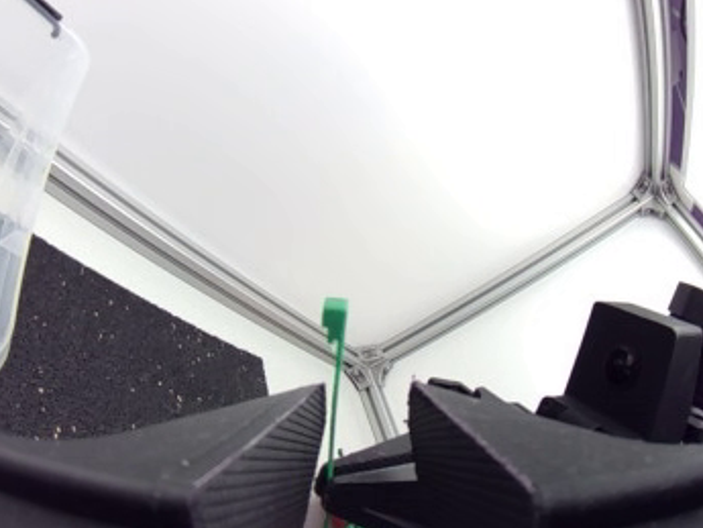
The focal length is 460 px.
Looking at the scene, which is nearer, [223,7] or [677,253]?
[223,7]

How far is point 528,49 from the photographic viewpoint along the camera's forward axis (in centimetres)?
53.8

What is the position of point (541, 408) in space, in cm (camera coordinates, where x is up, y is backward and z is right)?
(-5.8, -16.9, 7.6)

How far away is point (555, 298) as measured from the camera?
34.09 inches

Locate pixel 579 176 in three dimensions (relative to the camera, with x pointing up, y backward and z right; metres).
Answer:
(0.162, -0.764, 0.417)

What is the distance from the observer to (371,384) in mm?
940

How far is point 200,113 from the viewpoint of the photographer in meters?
0.49

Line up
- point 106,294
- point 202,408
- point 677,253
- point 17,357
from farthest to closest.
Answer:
point 677,253 → point 202,408 → point 106,294 → point 17,357

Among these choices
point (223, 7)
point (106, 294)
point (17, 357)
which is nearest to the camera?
point (17, 357)

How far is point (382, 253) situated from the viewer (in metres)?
0.77

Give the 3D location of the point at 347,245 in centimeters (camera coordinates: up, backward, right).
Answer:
(2.9, -72.6, -0.6)

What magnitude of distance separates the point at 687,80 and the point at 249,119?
0.65 m

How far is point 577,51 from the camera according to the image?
1.823 ft

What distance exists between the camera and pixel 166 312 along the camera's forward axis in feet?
1.69

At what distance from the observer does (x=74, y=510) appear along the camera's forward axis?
3.7 centimetres

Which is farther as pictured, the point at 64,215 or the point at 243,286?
the point at 243,286

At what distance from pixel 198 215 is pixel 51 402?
0.34 m

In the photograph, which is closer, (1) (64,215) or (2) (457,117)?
(1) (64,215)

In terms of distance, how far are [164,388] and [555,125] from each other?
2.150ft

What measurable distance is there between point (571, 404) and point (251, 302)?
57.6cm

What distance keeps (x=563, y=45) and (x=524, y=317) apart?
1.761ft

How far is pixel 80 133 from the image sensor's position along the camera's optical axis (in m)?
0.45

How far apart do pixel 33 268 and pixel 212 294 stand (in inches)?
12.18
